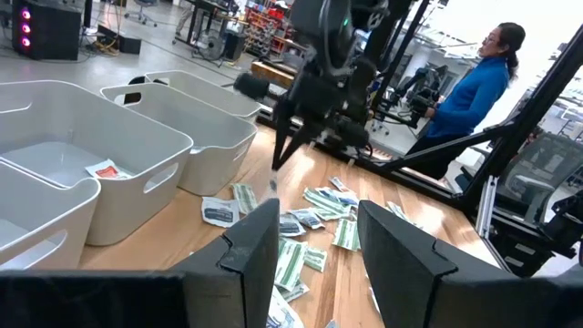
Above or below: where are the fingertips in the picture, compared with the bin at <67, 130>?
below
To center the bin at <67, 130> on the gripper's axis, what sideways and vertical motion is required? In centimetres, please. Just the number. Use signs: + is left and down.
+31, +3
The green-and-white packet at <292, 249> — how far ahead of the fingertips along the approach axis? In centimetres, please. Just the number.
21
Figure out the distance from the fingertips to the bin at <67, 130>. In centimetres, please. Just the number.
42
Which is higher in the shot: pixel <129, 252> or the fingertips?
the fingertips
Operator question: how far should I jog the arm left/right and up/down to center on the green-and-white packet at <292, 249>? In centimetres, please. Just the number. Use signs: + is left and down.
+1, +16
